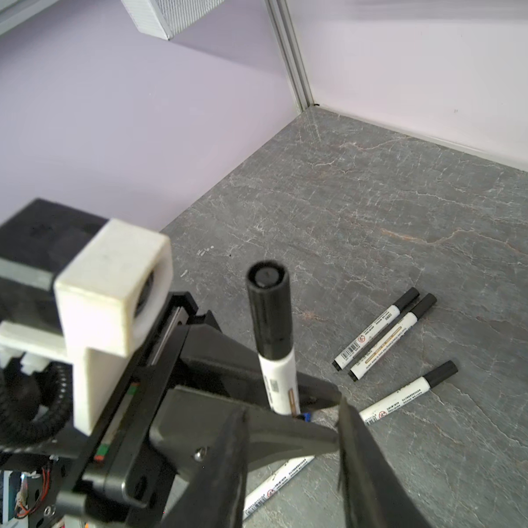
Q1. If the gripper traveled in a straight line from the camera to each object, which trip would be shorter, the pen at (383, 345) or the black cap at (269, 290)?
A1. the black cap

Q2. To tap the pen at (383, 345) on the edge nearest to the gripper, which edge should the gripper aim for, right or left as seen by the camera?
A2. left

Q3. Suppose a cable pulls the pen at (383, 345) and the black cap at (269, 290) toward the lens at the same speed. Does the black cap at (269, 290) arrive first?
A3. yes

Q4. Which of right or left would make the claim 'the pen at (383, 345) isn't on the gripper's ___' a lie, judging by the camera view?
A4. right

